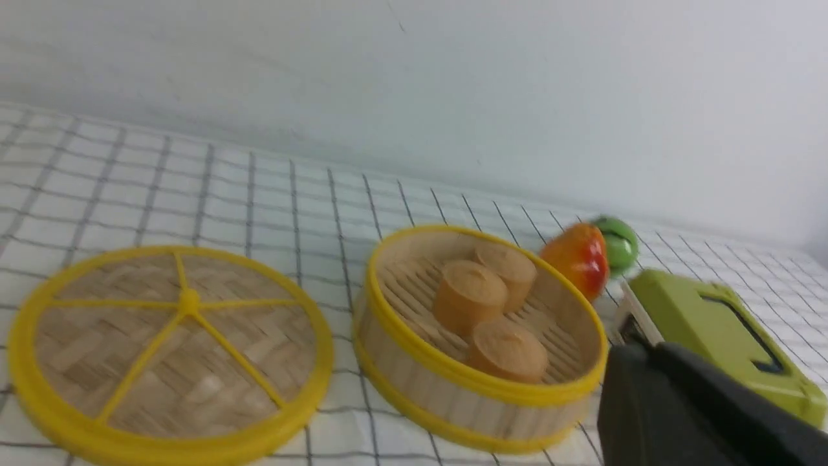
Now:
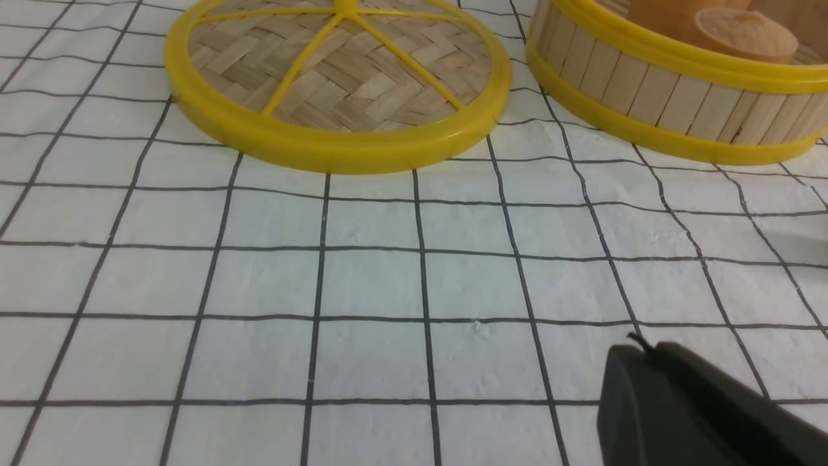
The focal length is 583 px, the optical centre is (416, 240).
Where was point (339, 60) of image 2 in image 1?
[176, 361]
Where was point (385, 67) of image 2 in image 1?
[217, 367]
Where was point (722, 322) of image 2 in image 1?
out of view
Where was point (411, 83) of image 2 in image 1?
[239, 382]
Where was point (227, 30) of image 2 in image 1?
[76, 322]
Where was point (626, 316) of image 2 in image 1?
out of view
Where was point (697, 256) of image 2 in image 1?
out of view
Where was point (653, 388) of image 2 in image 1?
on the gripper
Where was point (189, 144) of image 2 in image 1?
[18, 443]
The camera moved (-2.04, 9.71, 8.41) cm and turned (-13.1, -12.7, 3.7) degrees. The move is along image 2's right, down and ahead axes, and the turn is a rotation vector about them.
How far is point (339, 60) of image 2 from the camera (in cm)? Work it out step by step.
Match in image 1: (176, 361)
Lens distortion: small
Without the rotation = (176, 361) rotated by (13.1, 12.7, -3.7) degrees = (324, 232)
Disparity in y = 232 − 60 = 172 px
Pixels from centre = 232 − 240 = -8 px
Depth = (focal length × move down − pixels from centre × move ahead) ÷ disparity = (583 × 9.71 − (-8) × 8.41) ÷ 172 = (5660.93 − (-67.28)) ÷ 172 = 5728.21 ÷ 172 = 33.3 cm
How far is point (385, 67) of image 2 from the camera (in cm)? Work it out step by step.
Match in image 1: (217, 367)
Lens distortion: small
Without the rotation = (217, 367) rotated by (13.1, 12.7, -3.7) degrees = (360, 236)
Disparity in y = 236 − 67 = 169 px
Pixels from centre = 236 − 240 = -4 px
Depth = (focal length × move down − pixels from centre × move ahead) ÷ disparity = (583 × 9.71 − (-4) × 8.41) ÷ 169 = (5660.93 − (-33.64)) ÷ 169 = 5694.57 ÷ 169 = 33.7 cm
